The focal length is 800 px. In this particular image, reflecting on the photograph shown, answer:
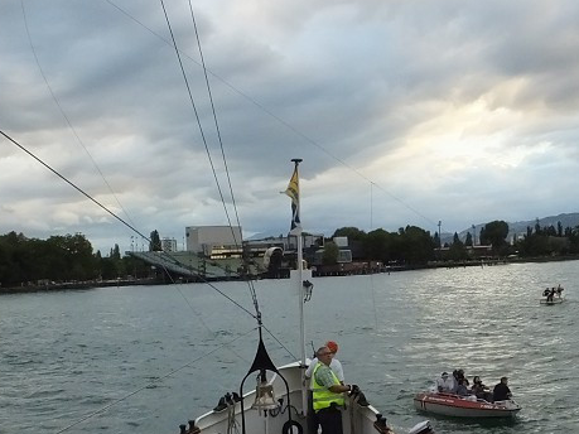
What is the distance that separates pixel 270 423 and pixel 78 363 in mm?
39268

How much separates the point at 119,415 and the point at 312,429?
2265 centimetres

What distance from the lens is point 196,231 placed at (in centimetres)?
2969

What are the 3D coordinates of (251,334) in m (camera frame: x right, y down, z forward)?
(-2.83, 9.20, 62.42)

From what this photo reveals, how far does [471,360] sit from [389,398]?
10.8 m

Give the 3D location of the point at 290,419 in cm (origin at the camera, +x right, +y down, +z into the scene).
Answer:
(4, 288, 1138)

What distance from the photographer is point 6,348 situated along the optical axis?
59.3 metres

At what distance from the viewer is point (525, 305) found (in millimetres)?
72687

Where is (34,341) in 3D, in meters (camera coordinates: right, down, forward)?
(-20.17, 9.97, 65.27)

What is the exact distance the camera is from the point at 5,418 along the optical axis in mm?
31133

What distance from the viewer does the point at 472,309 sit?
73.7 m

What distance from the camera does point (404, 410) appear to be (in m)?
27.2

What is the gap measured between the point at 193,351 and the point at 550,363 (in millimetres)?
26149

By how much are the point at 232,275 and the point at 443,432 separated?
1236 cm

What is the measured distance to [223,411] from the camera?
36.8ft

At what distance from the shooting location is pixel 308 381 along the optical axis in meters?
10.5

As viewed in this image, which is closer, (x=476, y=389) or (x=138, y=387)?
(x=476, y=389)

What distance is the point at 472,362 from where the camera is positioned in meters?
38.6

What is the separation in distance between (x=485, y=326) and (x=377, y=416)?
49199mm
